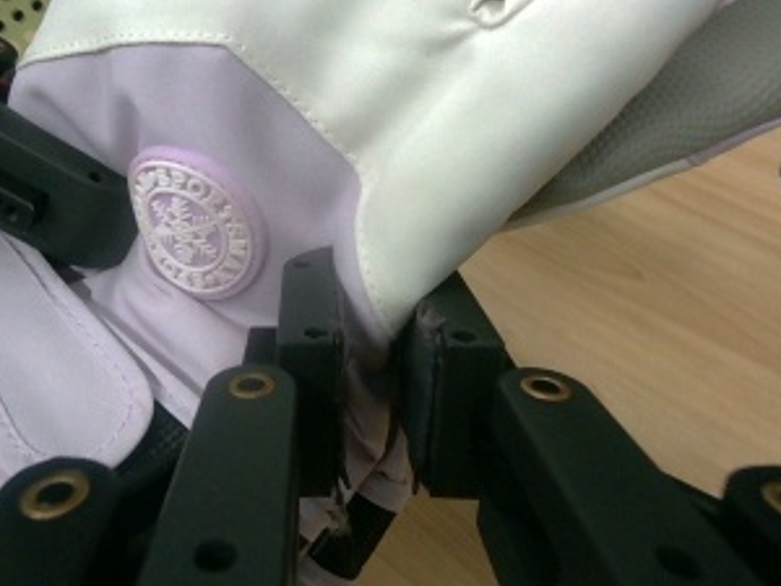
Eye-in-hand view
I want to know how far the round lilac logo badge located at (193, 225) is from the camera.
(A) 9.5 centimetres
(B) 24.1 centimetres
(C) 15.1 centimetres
A

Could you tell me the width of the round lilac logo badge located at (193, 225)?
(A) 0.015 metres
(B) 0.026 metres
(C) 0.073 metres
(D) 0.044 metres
B

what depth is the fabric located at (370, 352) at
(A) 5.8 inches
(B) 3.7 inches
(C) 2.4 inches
B

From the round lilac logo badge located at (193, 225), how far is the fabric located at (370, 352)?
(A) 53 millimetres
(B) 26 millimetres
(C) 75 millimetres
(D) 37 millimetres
D

